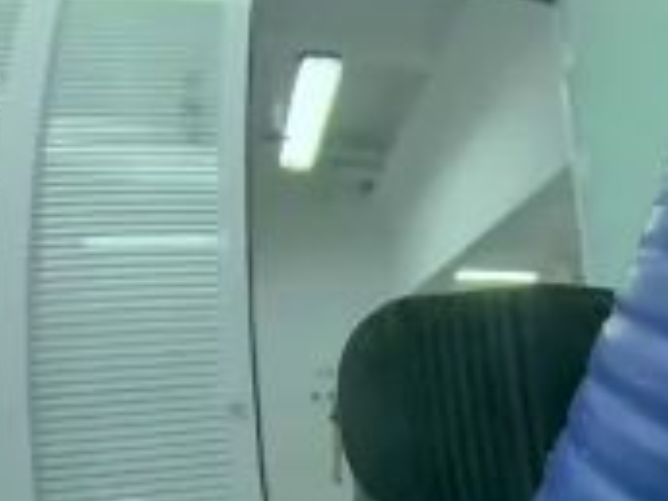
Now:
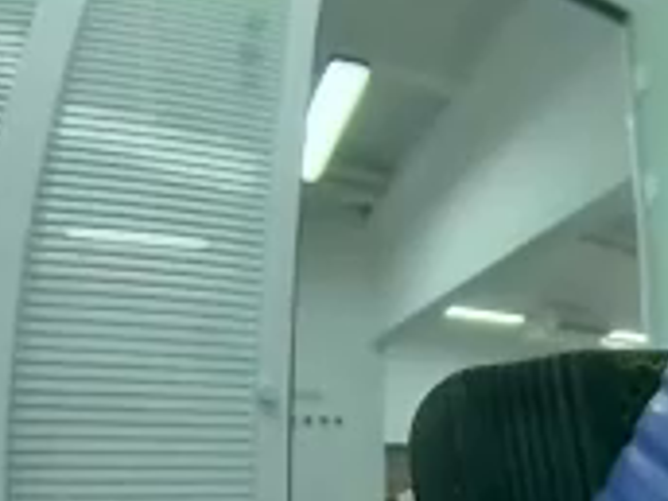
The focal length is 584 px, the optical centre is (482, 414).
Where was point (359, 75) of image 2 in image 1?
[332, 67]
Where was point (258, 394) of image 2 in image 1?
[232, 401]
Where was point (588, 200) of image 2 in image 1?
[558, 165]
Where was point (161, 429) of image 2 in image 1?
[157, 438]
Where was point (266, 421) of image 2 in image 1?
[241, 422]
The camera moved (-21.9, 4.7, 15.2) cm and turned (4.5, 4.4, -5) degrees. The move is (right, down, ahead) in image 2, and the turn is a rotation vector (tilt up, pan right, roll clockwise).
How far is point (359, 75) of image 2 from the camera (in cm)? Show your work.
Same point in image 1: (332, 67)
Lens distortion: too large to triangulate
Depth by eye ~ 276.8 cm
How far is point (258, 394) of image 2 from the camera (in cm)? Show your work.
Same point in image 1: (232, 401)
Lens distortion: too large to triangulate
Depth by eye ~ 96.3 cm
